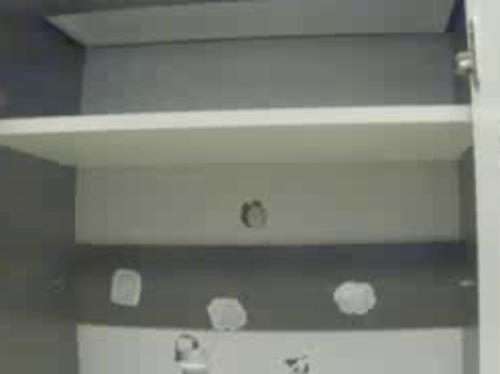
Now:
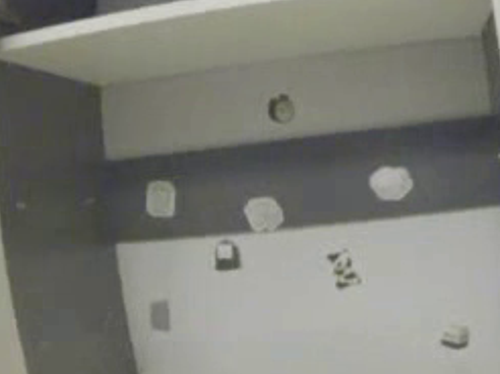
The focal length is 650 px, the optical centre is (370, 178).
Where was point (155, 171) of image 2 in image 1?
[123, 260]
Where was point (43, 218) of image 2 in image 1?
[10, 294]
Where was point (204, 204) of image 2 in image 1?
[168, 296]
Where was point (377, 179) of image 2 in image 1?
[341, 293]
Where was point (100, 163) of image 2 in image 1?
[69, 245]
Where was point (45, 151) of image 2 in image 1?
[17, 229]
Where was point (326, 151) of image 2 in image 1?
[294, 259]
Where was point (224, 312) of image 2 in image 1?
out of view
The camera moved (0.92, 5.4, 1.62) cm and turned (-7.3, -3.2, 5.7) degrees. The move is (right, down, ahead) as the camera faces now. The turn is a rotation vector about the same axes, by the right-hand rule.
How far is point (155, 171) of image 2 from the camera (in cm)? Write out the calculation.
In image 1: (123, 260)
Lens distortion: too large to triangulate
Estimated depth ≈ 79.8 cm
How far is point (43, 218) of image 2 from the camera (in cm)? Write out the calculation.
In image 1: (10, 294)
Lens distortion: too large to triangulate
Estimated depth ≈ 60.8 cm
